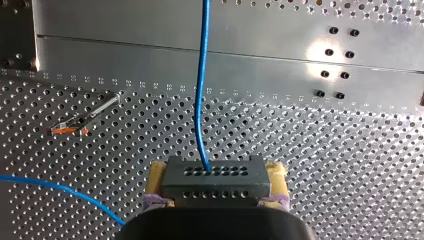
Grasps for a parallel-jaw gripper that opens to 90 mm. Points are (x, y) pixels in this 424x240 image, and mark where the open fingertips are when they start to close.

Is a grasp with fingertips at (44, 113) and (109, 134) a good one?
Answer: Yes

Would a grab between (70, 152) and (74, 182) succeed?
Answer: No

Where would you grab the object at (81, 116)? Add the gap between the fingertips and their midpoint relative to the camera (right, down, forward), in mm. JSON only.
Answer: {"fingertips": [[75, 110], [79, 135]], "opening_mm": 28, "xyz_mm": [-144, -6, 322]}

